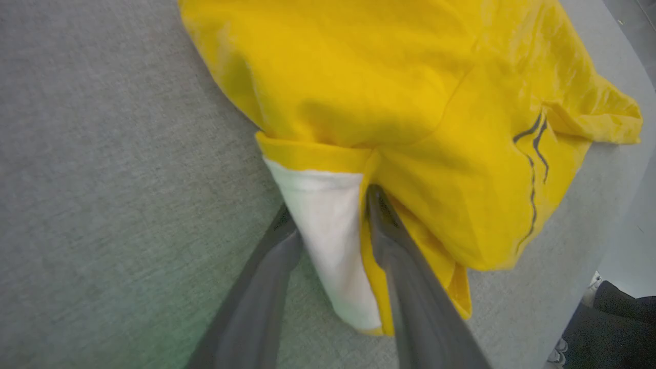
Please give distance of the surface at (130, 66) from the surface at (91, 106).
2.1 centimetres

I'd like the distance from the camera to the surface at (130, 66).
9.3 centimetres

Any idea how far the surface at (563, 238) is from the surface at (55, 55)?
30.2 centimetres

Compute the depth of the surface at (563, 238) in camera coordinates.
17.5 centimetres

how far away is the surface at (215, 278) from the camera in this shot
9.2 centimetres

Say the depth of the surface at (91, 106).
8.7 centimetres

